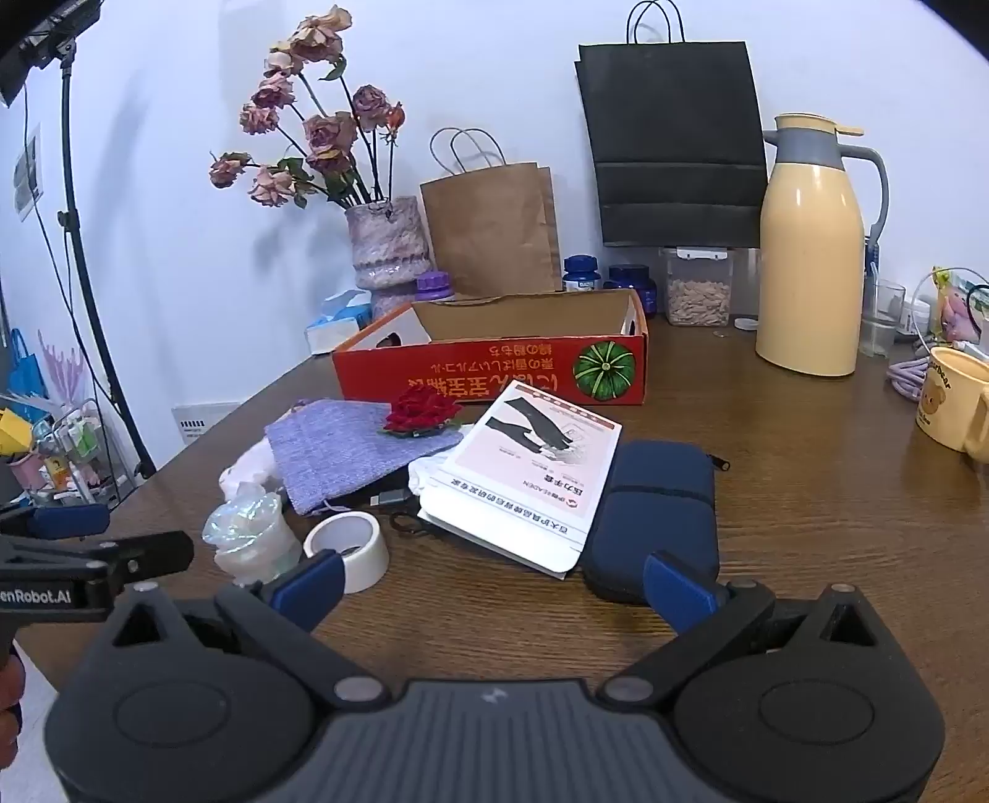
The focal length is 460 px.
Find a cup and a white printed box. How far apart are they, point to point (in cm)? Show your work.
Cup: pixel (251, 532), depth ≈ 24.3 cm
White printed box: pixel (526, 476), depth ≈ 27.5 cm
Offset across the image ≈ 16.8 cm
Depth offset = 27.5 - 24.3 = 3.2 cm
Distance = sqrt(offset across the image^2 + depth offset^2) = sqrt(16.8^2 + 3.2^2) = 17.1 cm
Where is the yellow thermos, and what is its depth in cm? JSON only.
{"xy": [810, 248], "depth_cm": 37.3}
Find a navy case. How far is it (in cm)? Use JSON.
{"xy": [656, 507], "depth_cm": 25.0}
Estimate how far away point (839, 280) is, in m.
0.374
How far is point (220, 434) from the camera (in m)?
0.506
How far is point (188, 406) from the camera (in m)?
1.125
